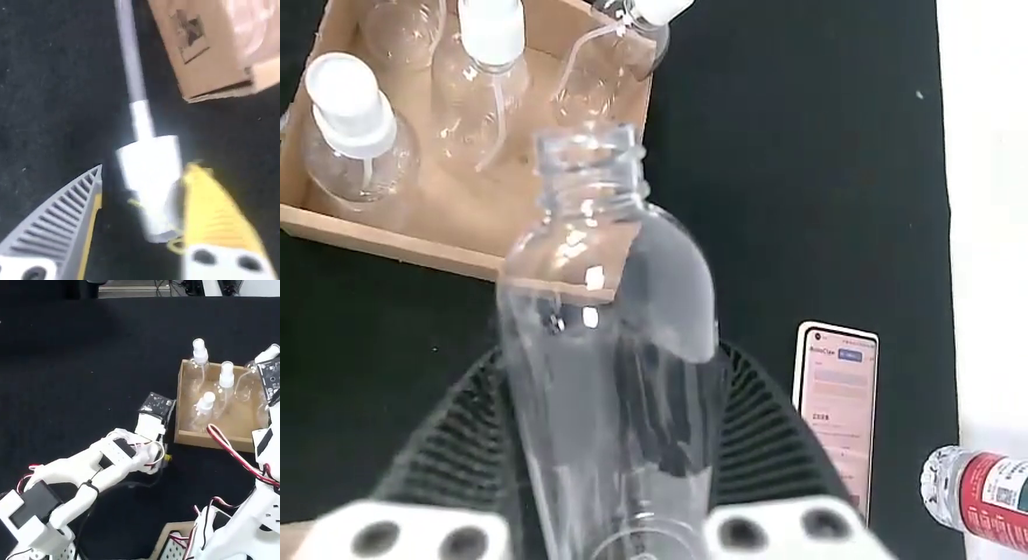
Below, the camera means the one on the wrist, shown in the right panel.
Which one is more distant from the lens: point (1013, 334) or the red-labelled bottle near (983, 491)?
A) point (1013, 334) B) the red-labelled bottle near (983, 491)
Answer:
A
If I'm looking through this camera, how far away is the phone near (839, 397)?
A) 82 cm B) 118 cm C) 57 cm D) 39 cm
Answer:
D
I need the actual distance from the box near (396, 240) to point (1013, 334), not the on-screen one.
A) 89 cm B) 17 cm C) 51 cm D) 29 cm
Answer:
C
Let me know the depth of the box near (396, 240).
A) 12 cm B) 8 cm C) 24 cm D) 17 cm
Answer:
C
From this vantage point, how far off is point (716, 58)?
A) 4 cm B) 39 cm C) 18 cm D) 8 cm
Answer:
B
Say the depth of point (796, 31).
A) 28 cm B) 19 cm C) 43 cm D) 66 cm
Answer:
C
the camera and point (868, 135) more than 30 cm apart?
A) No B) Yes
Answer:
B
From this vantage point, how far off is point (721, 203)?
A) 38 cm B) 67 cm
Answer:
A
